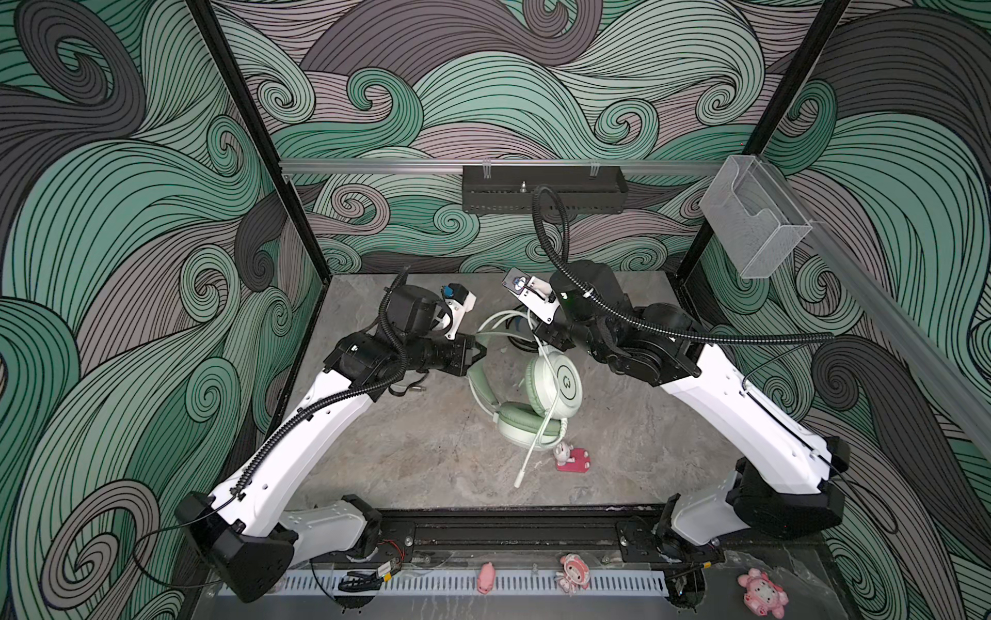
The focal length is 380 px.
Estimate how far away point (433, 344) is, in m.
0.58
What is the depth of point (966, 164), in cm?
54.0
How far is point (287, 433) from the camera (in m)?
0.42
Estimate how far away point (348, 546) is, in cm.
61.5
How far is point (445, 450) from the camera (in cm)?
87.5
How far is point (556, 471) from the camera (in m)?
0.84
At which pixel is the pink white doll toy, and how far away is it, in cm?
(575, 574), 68.5 cm
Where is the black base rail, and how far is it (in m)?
(653, 531), 0.749 m
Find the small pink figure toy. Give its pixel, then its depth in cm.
(486, 577), 70.0 cm
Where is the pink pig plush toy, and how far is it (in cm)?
(757, 585), 67.4 cm
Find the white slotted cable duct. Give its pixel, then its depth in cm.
(619, 580), 71.2 cm
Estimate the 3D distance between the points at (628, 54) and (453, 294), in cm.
66.1
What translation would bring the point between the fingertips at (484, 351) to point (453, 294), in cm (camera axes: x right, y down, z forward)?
-5.2, -10.4, -7.3
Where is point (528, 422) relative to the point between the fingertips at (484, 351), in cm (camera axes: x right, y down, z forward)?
6.5, 8.4, -15.4
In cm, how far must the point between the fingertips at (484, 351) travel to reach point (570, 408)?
20.9
